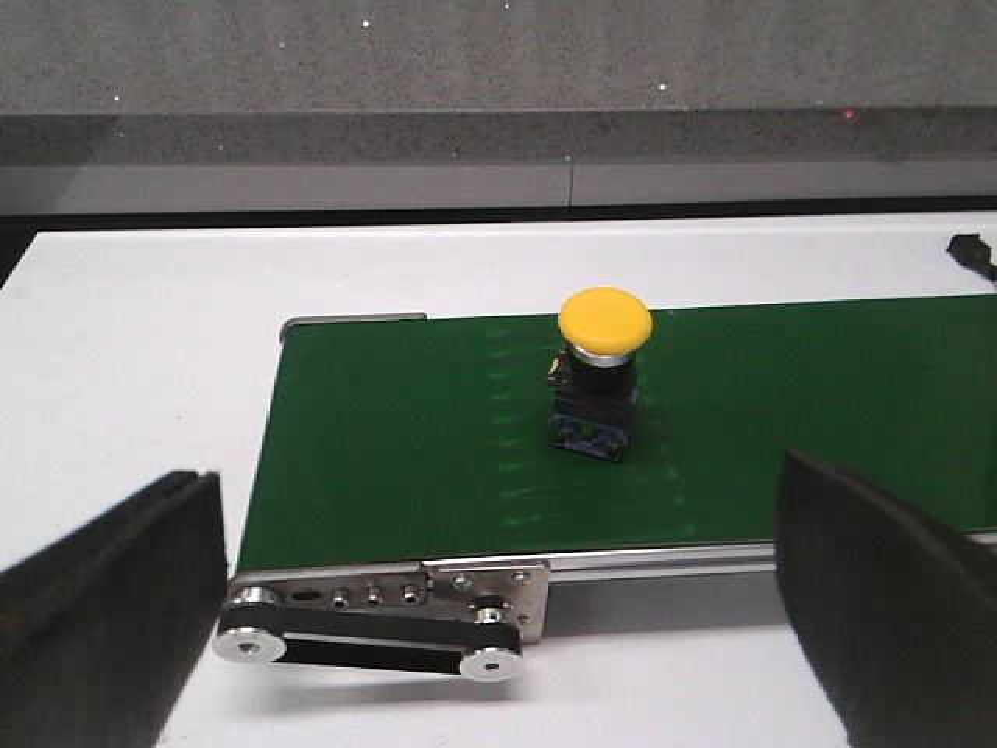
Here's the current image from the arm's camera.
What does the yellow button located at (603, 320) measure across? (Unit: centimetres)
It measures about 4 cm.

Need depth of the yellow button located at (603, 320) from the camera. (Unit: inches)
It's roughly 12 in from the lens.

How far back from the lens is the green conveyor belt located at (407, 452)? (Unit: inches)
Close to 14 in.

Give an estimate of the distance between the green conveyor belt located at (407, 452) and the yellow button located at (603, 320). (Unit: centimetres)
Roughly 11 cm in a straight line.

